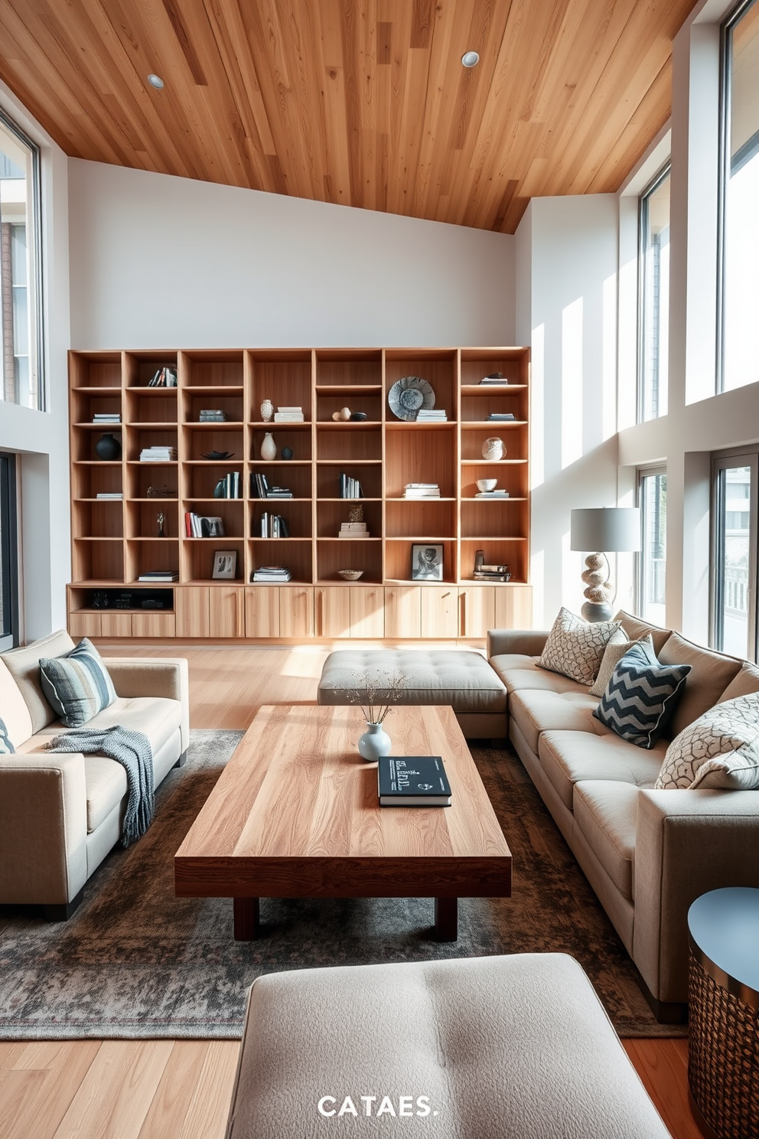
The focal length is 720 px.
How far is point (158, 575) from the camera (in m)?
6.367
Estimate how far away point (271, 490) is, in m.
6.340
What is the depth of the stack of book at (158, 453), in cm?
628.5
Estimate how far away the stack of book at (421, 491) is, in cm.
630.1
